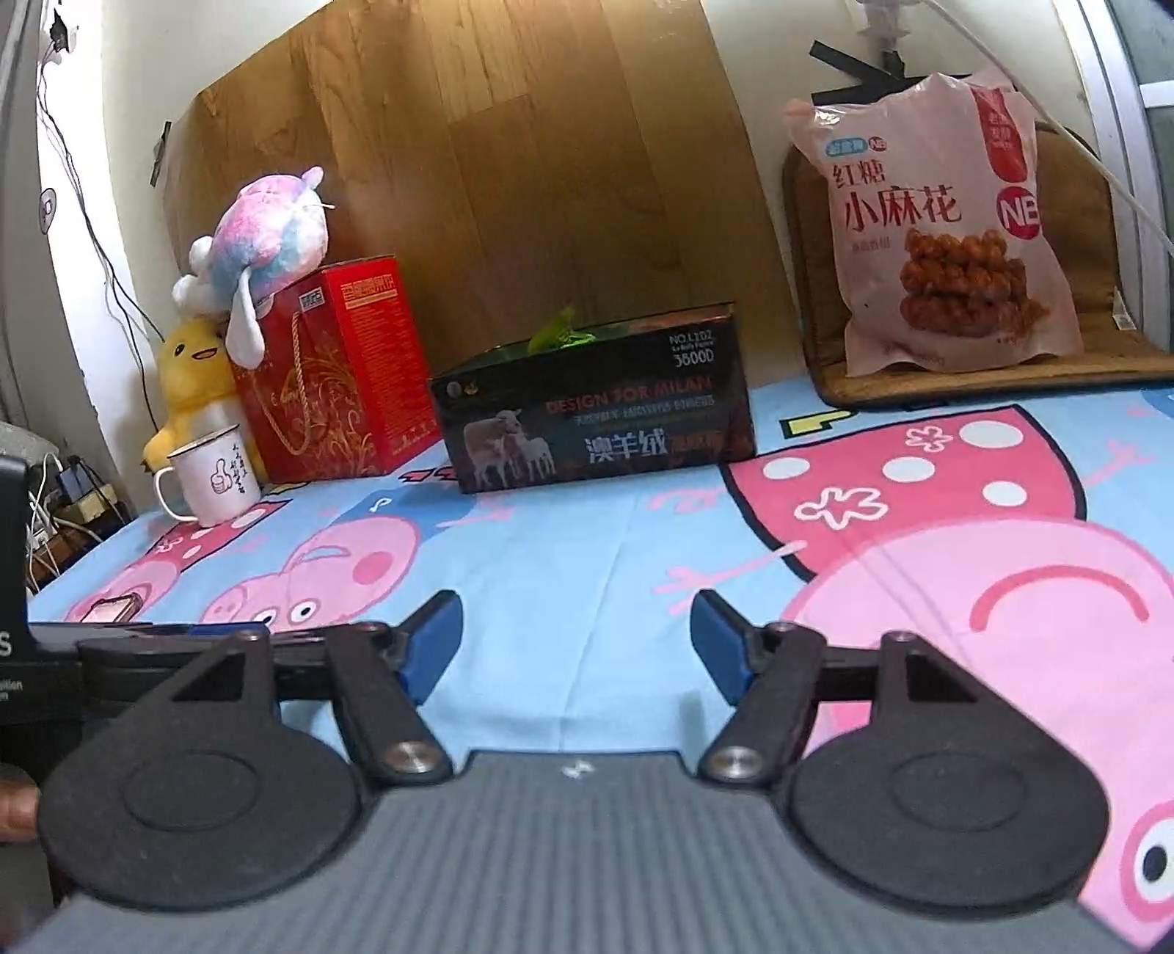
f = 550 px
Find the true width of the open dark box at [594, 411].
around 8.4 cm
Estimate the true distance between the open dark box at [594, 411] and the pink snack bag at [946, 220].
around 30.0 cm
Camera-to-open dark box at [594, 411] range?
around 32.3 cm
